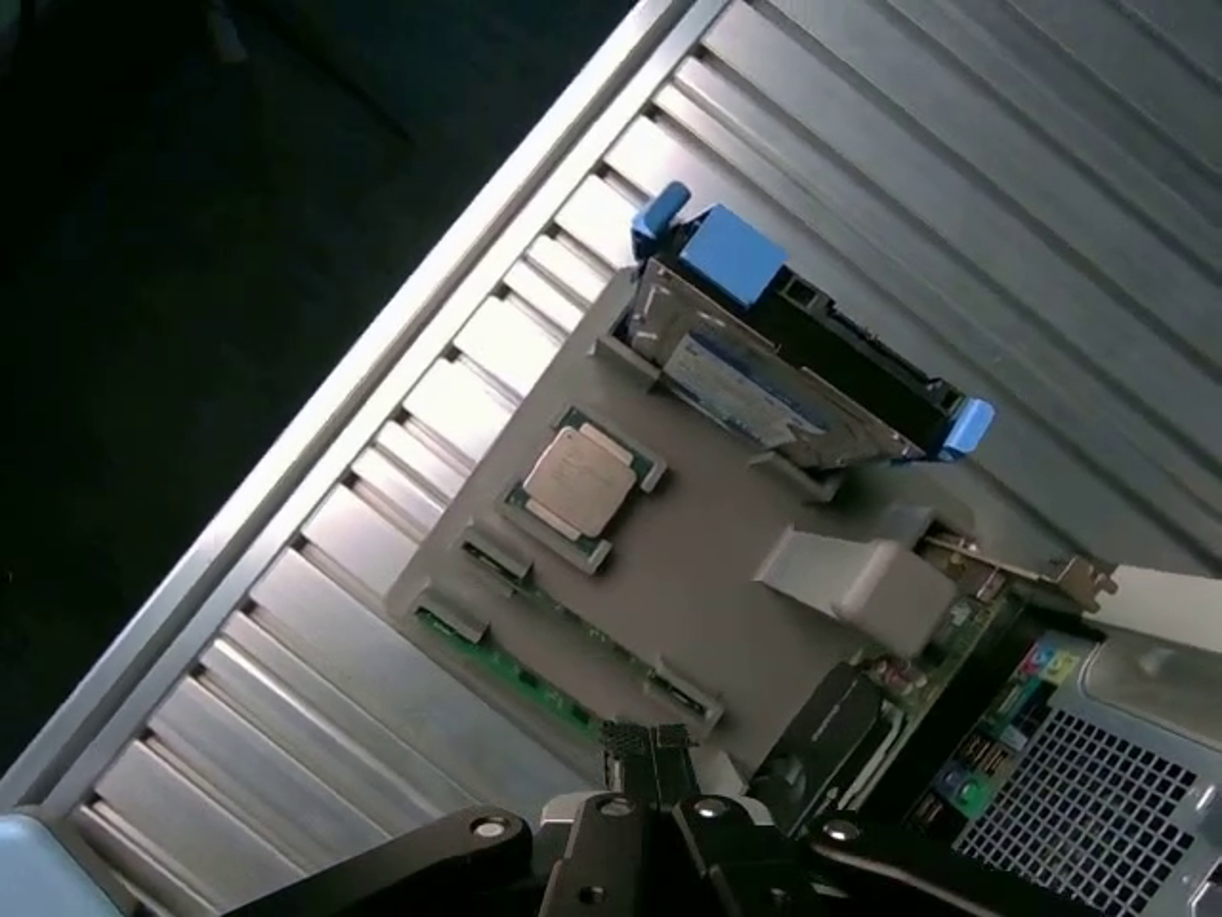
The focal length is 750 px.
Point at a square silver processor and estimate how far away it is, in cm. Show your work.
Location: (579, 486)
Opposite edges: (549, 525), (610, 439)
Size in the image = √((610 − 549)² + (525 − 439)²) = 105 px
True size ≈ 4.9 cm
Depth = focal length × true size / size in the image = 750 × 4.9 / 105 = 35.0 cm
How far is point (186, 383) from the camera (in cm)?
122.1
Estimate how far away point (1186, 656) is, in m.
0.281
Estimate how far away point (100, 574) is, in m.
1.196
